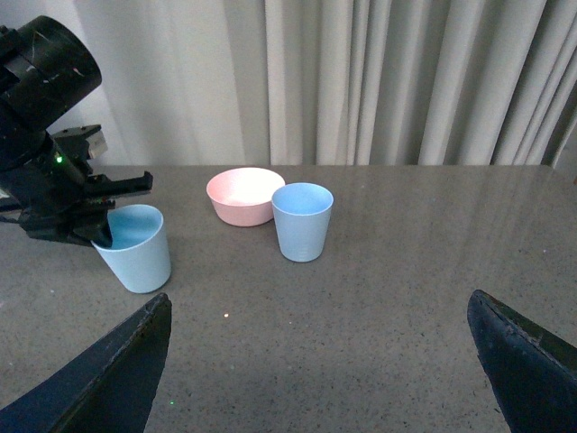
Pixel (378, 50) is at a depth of 57.8 cm.
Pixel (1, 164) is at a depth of 27.6 cm.
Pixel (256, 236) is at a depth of 51.8 cm.
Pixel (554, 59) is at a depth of 57.5 cm.
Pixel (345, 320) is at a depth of 38.9 cm.
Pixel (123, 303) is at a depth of 40.9 cm.
